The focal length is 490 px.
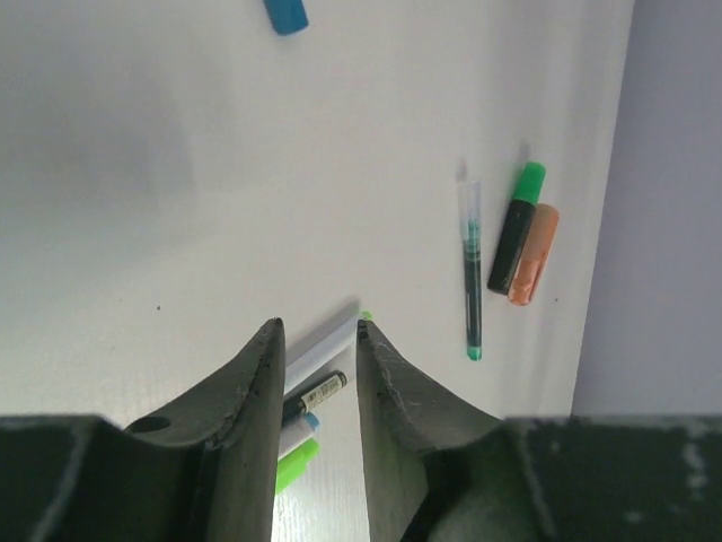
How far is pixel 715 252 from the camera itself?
2.168 feet

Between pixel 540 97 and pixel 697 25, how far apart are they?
368 mm

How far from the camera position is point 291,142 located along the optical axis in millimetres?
189

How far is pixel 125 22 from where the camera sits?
5.08 inches

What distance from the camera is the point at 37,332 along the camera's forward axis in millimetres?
125

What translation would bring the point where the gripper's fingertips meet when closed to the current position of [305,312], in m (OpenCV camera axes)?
(-0.012, 0.000, 0.065)

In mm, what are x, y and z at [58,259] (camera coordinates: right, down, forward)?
(-83, -3, 126)

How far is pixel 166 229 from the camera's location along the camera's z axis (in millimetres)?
151

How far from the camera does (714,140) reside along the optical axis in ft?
2.07

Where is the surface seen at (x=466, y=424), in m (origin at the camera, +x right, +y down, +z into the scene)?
(0.016, 0.023, 0.075)

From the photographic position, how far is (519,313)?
0.46 meters

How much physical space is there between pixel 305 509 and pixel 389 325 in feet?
0.35

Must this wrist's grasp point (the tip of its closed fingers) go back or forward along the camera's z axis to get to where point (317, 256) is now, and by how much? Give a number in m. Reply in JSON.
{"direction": "forward", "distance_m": 0.065}

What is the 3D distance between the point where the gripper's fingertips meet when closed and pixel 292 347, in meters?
0.07

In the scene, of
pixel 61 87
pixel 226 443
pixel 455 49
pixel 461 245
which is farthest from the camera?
pixel 461 245

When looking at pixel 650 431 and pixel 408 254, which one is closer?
pixel 650 431

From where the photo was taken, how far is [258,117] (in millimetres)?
173

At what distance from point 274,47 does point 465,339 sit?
26.1 cm

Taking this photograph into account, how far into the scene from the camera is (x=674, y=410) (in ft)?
2.42

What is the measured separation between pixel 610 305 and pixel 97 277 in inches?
29.97

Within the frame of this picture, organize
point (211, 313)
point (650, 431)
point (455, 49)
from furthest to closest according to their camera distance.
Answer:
1. point (455, 49)
2. point (211, 313)
3. point (650, 431)

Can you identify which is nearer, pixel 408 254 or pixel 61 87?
pixel 61 87

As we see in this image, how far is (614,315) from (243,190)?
2.361 ft

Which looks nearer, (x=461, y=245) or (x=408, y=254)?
(x=408, y=254)

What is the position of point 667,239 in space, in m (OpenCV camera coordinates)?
(0.415, -0.042, 0.688)

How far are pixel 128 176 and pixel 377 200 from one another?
131mm

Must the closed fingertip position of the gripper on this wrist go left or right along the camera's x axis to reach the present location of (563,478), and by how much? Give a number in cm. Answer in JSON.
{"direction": "right", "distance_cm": 2.6}
